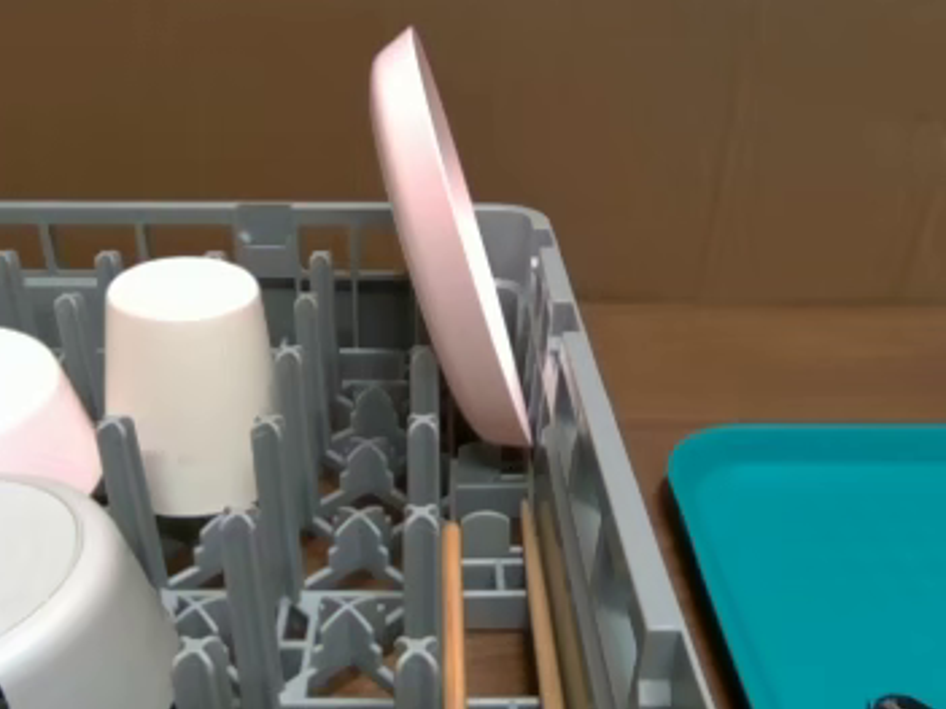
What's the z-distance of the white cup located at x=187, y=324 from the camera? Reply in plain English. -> The z-distance from the camera to the white cup located at x=187, y=324 is 31.2 centimeters.
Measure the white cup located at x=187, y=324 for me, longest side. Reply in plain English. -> The overall length of the white cup located at x=187, y=324 works out to 10.0 centimeters.
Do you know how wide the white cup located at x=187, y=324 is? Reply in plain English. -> For the white cup located at x=187, y=324, the width is 6.2 centimeters.
